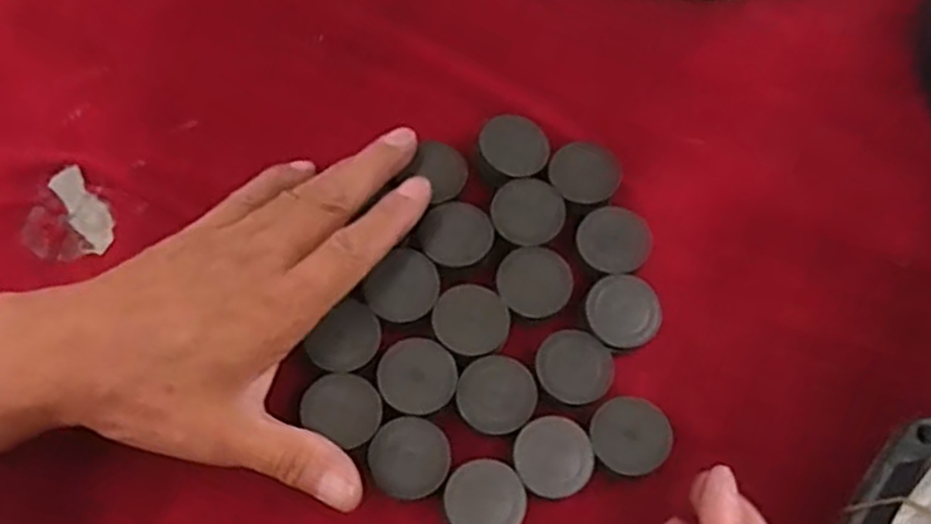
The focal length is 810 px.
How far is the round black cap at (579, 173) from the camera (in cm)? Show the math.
Edges: (546, 173), (622, 173)
True size: about 3.5 cm
Size in the image = 622 - 546 = 76 px
Distance = focal length * true size / size in the image = 810 * 3.5 / 76 = 37.3 cm
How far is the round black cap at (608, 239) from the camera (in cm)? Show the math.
Edges: (574, 240), (652, 240)
True size: about 3.5 cm
Size in the image = 652 - 574 = 78 px
Distance = focal length * true size / size in the image = 810 * 3.5 / 78 = 36.3 cm
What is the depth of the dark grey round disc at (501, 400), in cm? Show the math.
Edges: (455, 395), (538, 395)
True size: about 3.4 cm
Size in the image = 538 - 455 = 83 px
Distance = focal length * true size / size in the image = 810 * 3.4 / 83 = 33.2 cm
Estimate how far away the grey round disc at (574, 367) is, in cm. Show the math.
Edges: (534, 367), (614, 367)
True size: about 3.4 cm
Size in the image = 614 - 534 = 80 px
Distance = focal length * true size / size in the image = 810 * 3.4 / 80 = 34.4 cm
